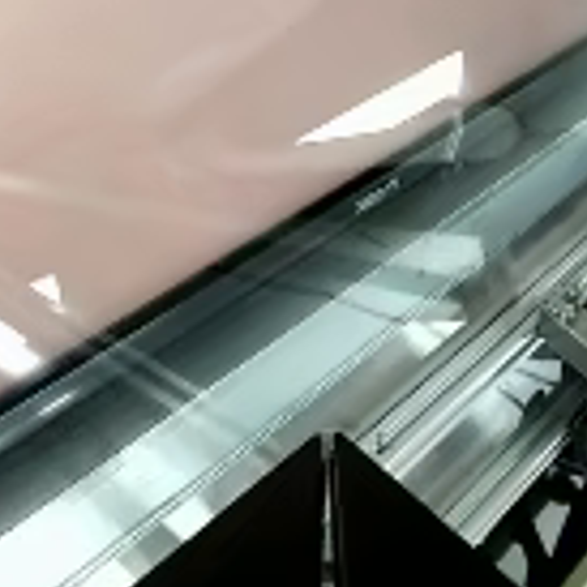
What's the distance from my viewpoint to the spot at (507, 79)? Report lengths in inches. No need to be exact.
19 in
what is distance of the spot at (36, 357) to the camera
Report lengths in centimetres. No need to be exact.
31 cm
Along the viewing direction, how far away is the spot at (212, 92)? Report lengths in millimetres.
317 mm
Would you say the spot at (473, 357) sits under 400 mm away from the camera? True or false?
false
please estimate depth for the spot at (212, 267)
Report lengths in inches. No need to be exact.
14 in
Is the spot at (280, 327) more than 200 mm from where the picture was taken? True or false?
true
